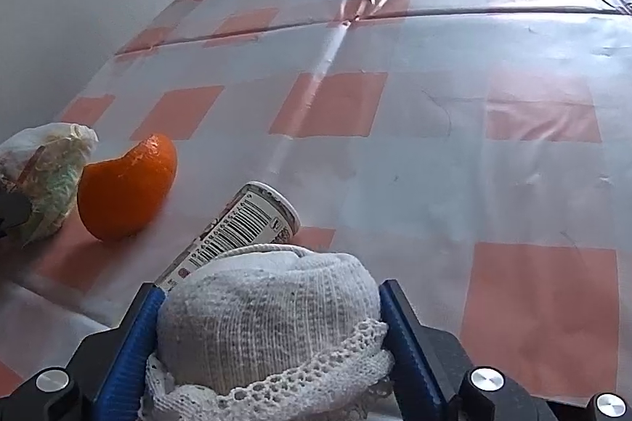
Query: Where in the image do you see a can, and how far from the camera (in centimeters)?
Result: [243, 225], 17 cm
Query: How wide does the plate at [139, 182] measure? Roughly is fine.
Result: The camera can't see the plate from here.
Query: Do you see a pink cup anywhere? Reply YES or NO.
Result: NO.
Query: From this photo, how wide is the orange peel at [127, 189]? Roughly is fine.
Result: Approx. 4 cm.
